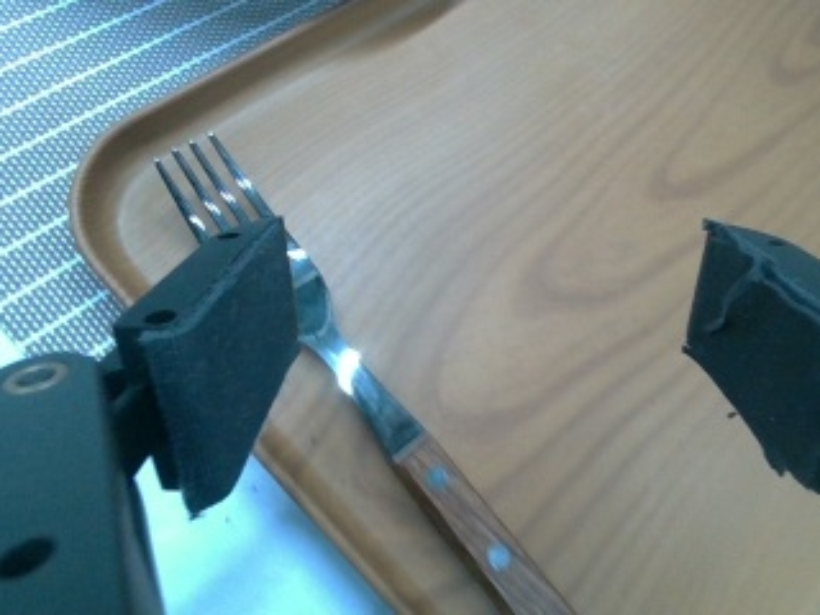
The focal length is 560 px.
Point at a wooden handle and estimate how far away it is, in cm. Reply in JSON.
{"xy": [518, 585], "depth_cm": 15.7}
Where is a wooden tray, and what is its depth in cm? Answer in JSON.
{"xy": [495, 147], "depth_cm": 20.0}
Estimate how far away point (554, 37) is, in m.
0.223
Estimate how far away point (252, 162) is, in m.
0.174
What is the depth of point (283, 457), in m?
0.150
